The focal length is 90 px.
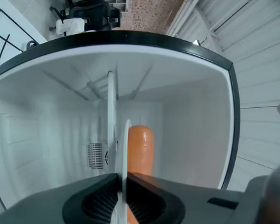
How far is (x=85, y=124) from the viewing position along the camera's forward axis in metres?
0.253

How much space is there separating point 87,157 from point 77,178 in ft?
0.318

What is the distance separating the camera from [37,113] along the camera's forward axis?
183mm

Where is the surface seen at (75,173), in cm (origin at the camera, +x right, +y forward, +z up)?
(-21.0, 22.8, -20.5)

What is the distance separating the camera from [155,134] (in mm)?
292

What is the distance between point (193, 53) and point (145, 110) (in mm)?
207

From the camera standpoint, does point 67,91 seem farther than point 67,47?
Yes

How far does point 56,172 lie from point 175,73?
1.404 ft

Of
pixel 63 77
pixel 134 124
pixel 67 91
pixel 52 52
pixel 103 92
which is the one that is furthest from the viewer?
pixel 134 124

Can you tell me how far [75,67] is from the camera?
3.68 inches

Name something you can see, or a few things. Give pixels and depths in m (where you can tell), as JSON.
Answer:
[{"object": "plate", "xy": [123, 146]}, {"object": "fridge", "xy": [43, 136], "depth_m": 0.199}]

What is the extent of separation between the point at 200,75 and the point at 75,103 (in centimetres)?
30.5

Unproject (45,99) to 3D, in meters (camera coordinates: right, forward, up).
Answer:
(-0.206, 0.151, 0.037)

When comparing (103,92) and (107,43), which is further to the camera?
(103,92)

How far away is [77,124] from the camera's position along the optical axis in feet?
0.809

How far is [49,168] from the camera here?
0.635ft

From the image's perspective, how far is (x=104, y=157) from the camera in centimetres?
25.4

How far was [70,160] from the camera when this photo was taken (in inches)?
9.05
